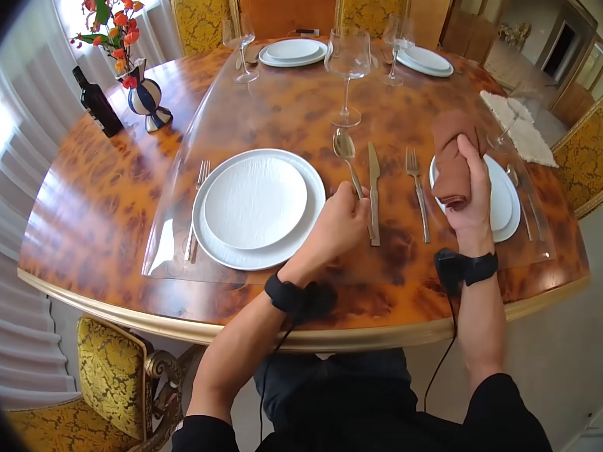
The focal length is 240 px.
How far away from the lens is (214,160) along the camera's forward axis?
473mm

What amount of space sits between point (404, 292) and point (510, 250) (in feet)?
0.825

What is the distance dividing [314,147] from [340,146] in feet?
0.398

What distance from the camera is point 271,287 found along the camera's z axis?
0.265 meters

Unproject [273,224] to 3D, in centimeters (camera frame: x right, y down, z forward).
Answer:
(-4.3, -0.2, 36.9)

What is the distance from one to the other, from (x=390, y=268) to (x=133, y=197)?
21.87 inches

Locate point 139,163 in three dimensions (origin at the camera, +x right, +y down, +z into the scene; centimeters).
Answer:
(-41.8, -16.0, 49.8)

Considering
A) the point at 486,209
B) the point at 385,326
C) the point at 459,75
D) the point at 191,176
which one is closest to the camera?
the point at 486,209

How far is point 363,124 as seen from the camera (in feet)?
1.604

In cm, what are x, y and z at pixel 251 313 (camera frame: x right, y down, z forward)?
(-6.1, 10.3, 26.8)

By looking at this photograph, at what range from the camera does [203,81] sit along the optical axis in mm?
639

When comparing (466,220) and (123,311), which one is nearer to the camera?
(466,220)

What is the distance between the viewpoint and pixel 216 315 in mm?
345

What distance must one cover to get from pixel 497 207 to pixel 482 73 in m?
0.895

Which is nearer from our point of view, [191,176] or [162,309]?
[162,309]

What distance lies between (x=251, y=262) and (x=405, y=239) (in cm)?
25.0

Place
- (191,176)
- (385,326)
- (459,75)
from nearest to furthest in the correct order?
(385,326), (191,176), (459,75)

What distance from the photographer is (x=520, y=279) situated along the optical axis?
1.011 ft

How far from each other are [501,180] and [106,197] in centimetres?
93.4

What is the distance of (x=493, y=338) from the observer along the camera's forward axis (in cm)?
23.5

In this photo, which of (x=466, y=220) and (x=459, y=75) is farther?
(x=459, y=75)

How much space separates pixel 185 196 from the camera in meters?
0.447

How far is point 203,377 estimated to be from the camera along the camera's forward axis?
10.03 inches
